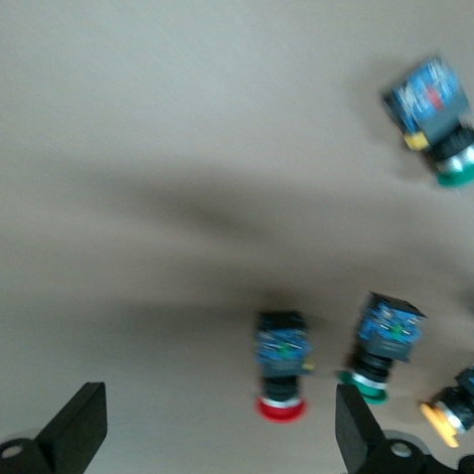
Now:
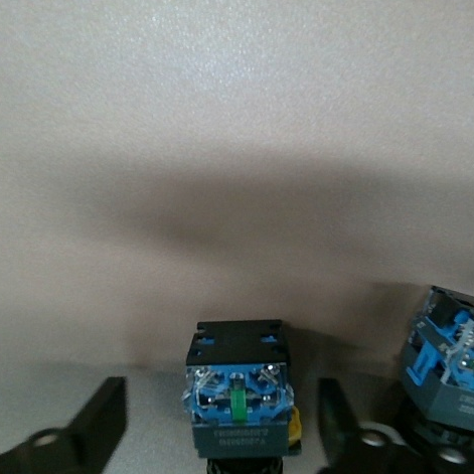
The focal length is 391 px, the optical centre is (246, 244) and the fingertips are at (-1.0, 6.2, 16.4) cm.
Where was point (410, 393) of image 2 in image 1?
[359, 342]
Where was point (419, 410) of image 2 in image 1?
[363, 349]
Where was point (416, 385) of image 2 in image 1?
[362, 338]
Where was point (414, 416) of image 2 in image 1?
[361, 352]
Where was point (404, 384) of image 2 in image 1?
[356, 338]
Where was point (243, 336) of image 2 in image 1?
[282, 317]
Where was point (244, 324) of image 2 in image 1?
[282, 312]
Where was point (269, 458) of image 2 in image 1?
[294, 378]
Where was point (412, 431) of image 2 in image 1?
[360, 360]
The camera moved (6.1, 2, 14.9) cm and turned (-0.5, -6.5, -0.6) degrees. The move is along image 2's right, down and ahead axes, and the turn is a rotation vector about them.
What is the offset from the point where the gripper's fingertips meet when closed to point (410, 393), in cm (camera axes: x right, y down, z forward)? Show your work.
Same point in image 1: (359, 342)
Lens distortion: small
Without the rotation = (359, 342) rotated by (0.5, 6.5, 0.6) degrees = (408, 344)
Parallax in y = 344 - 393 = -49 px
Pixels from centre = 344 - 244 = 100 px
Depth = (focal length * move down - pixels from centre * move ahead) / parallax = (391 * 2 - 100 * 14.9) / (-49) = (782 - 1490) / (-49) = -708 / (-49) = 14.4 cm
Right of the camera = (x - centre x) * depth / focal length = (410 - 246) * 14.4 / 391 = 6.0 cm
Down from the camera = (y - centre y) * depth / focal length = (393 - 244) * 14.4 / 391 = 5.5 cm
Offset = (right, down, depth) - fingertips = (6.0, 5.5, 14.4) - (-1.0, 6.2, 16.4) = (7.0, -0.7, -2.0) cm
If I closed now, would that point be between the fingertips? no
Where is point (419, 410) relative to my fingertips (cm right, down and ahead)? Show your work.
Same point in image 1: (363, 349)
Lens distortion: small
Without the rotation = (363, 349) rotated by (0.5, 6.5, 0.6) degrees = (412, 351)
Parallax in y = 351 - 410 = -59 px
Pixels from centre = 351 - 244 = 107 px
Depth = (focal length * move down - pixels from centre * move ahead) / parallax = (391 * 2 - 107 * 14.9) / (-59) = (782 - 1594.3) / (-59) = -812.3 / (-59) = 13.8 cm
Right of the camera = (x - centre x) * depth / focal length = (419 - 246) * 13.8 / 391 = 6.1 cm
Down from the camera = (y - centre y) * depth / focal length = (410 - 244) * 13.8 / 391 = 5.9 cm
Offset = (right, down, depth) - fingertips = (6.1, 5.9, 13.8) - (-1.0, 6.2, 16.4) = (7.1, -0.3, -2.6) cm
If I closed now, would that point be between the fingertips? no
